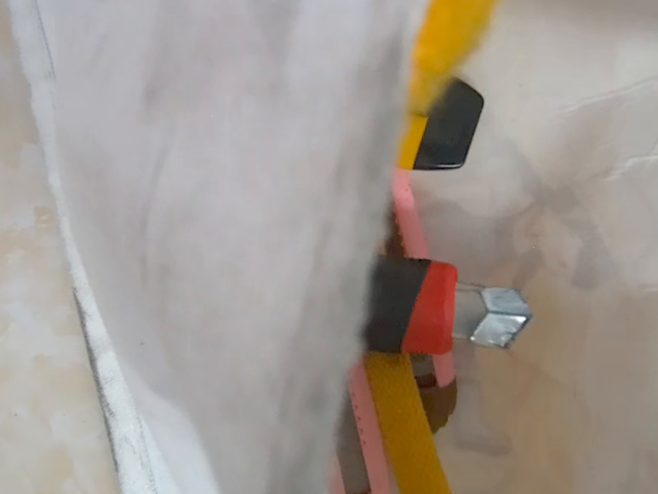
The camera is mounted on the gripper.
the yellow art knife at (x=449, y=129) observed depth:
20.4 cm
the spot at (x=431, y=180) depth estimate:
21.7 cm
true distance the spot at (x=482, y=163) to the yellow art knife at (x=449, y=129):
2.0 cm
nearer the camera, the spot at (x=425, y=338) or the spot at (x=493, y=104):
the spot at (x=425, y=338)
